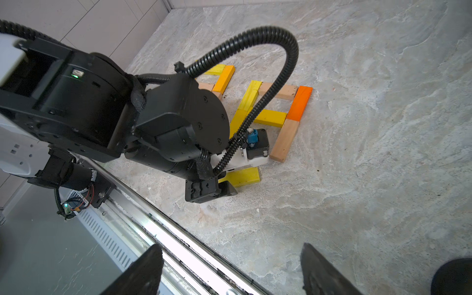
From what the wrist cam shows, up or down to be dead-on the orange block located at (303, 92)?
Up

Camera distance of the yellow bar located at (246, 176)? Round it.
Approximately 34 centimetres

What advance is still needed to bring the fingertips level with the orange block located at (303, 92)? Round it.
Approximately 33 centimetres

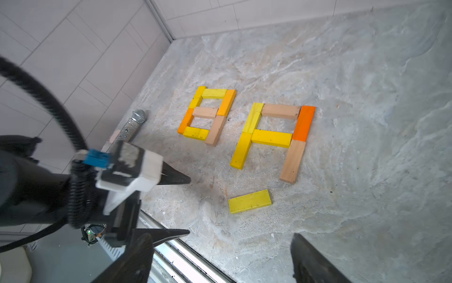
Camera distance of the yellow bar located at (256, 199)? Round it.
Approximately 34 centimetres

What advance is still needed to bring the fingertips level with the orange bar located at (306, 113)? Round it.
Approximately 30 centimetres

